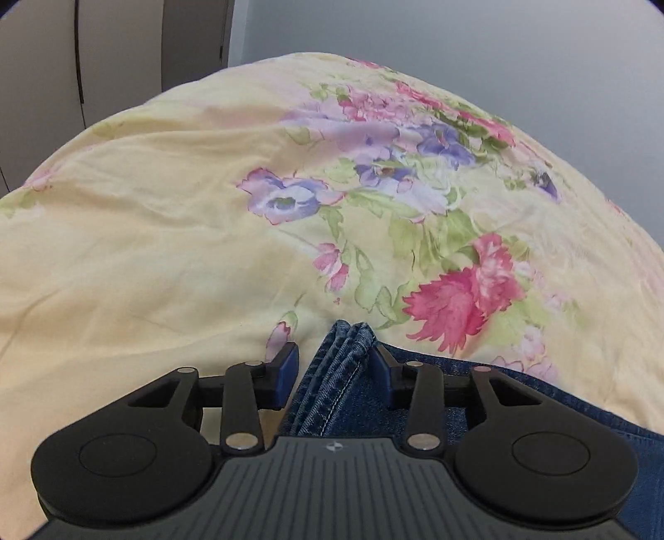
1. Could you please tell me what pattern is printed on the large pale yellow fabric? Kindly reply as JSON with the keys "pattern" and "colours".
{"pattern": "floral", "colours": ["pink", "purple", "green"]}
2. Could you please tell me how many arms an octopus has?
An octopus has eight arms.
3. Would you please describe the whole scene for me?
A dark gripper reaches in from the bottom of the view, with folded blue denim at its fingertips. Behind it is a large mound of pale yellow fabric printed with flowers. A plain grey wall and some grey panels are visible in the background.
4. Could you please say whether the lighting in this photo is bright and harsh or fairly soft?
The lighting is fairly soft, with no harsh glare.
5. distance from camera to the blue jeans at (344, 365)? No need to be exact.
133 mm
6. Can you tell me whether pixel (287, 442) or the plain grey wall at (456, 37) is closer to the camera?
pixel (287, 442)
